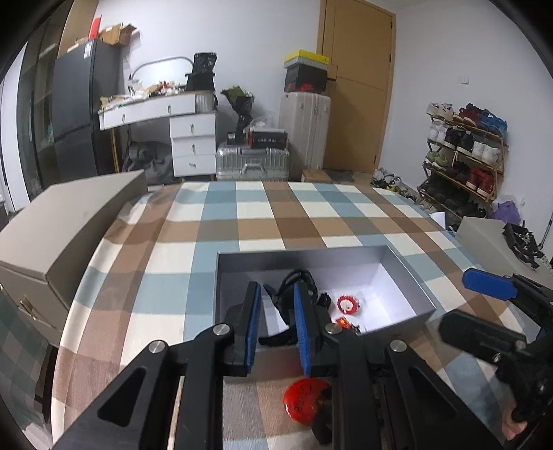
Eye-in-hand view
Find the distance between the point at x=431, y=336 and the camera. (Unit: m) That's 0.18 m.
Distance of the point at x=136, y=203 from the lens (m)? 0.36 m, roughly.
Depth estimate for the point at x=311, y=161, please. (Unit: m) 1.54 m.
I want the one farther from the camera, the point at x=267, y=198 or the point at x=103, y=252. The farther one is the point at x=267, y=198.
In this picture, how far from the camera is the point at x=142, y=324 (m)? 0.17 m, roughly.
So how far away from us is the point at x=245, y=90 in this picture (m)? About 1.52 m.
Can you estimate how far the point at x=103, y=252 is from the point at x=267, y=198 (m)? The distance is about 0.32 m.
